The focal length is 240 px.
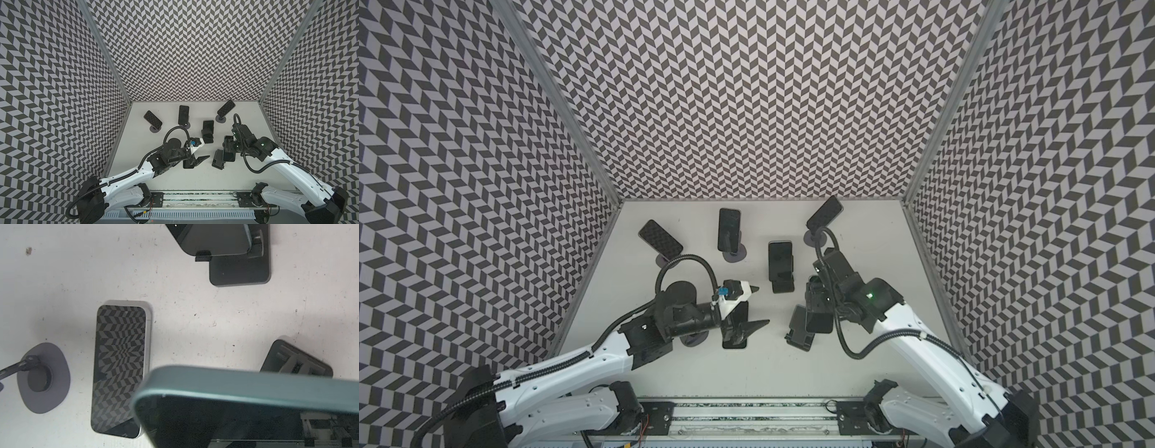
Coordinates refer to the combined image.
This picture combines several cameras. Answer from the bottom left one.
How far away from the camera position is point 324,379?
53 millimetres

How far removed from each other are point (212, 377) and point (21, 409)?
429 mm

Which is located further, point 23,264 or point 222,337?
point 23,264

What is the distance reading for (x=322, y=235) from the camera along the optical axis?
225 mm

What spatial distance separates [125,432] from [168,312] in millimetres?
144

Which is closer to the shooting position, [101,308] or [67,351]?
[101,308]

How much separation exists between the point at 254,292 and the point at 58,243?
291mm

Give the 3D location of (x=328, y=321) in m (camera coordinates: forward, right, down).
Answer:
(0.220, 0.152, -0.014)

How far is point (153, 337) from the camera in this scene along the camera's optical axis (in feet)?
1.086

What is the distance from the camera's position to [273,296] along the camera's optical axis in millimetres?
252

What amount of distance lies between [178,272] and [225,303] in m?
0.072

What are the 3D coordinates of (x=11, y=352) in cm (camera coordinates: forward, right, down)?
(44.5, -21.6, 1.9)

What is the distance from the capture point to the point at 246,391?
0.189ft

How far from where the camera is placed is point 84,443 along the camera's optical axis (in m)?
0.375

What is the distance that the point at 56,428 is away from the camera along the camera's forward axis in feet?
1.311

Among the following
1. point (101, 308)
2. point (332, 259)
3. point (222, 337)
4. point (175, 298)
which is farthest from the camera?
point (101, 308)

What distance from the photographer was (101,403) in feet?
1.170
